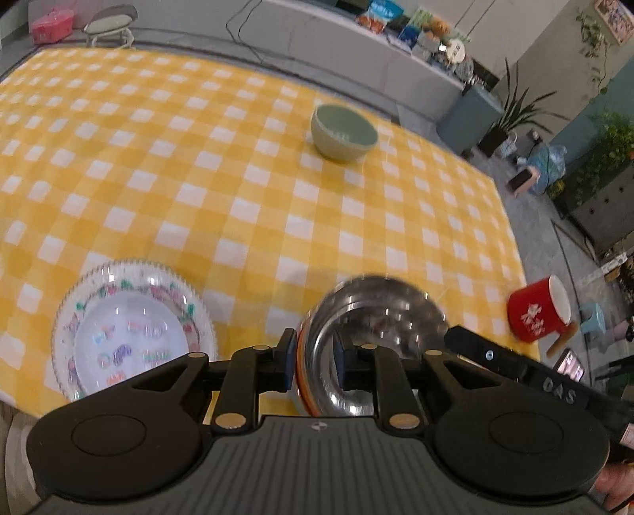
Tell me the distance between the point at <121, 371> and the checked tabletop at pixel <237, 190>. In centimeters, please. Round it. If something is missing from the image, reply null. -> 21 cm
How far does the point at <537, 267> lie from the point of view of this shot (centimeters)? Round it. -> 128 cm
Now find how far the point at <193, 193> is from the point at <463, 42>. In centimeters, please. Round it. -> 181 cm
